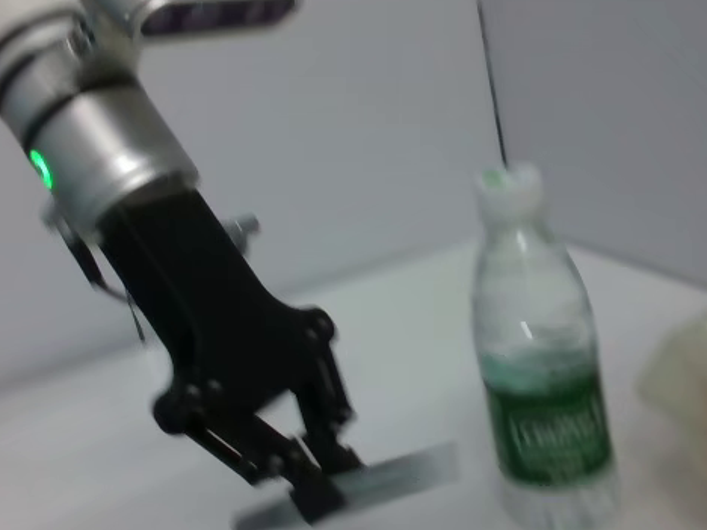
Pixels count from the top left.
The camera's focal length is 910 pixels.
depth to the spot at (346, 437) (mm):
610
the spot at (500, 82) → the spot at (169, 160) length (mm):
596
camera range to the spot at (169, 160) (mm):
373
the spot at (278, 358) range from camera (mm):
374
viewer distance to the spot at (314, 240) (mm):
908
the spot at (500, 82) camera range (mm):
909
sensor-to-spot at (11, 104) distance (mm):
371
range to the spot at (393, 314) (mm):
804
